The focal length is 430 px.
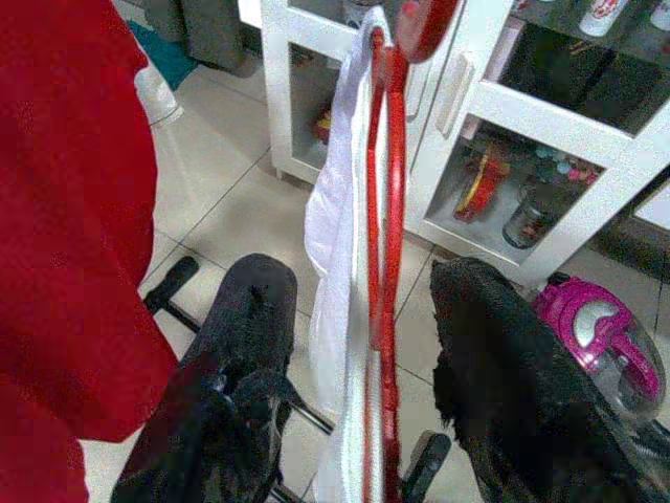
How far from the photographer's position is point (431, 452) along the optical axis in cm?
81.2

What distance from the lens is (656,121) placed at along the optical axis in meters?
0.605

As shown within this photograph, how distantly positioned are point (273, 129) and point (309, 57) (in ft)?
0.611

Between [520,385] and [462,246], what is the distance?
3.232 ft

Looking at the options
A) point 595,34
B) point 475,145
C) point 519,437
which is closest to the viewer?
point 519,437

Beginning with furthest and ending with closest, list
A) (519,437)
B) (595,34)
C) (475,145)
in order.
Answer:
1. (475,145)
2. (595,34)
3. (519,437)

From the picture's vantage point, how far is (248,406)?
0.063 m

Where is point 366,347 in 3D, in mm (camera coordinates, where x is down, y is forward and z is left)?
(25, 105, -8)

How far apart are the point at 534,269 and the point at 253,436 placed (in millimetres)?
981

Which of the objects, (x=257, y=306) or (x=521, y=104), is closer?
(x=257, y=306)

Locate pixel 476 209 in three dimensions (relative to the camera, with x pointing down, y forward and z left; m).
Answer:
(-0.083, 0.973, -0.326)

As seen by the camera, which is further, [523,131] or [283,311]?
[523,131]

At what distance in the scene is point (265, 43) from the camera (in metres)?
0.821

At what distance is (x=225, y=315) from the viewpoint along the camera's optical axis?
0.073m

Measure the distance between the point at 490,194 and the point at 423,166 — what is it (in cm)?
17.2

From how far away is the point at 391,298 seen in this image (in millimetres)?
97

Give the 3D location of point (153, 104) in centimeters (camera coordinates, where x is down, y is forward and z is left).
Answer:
(-19.2, 57.4, 24.8)

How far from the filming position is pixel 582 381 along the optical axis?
63 millimetres

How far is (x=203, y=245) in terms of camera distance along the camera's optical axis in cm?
102.5

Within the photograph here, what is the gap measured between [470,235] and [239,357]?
39.05 inches

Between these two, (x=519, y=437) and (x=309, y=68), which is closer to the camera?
(x=519, y=437)

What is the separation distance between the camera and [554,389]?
60mm
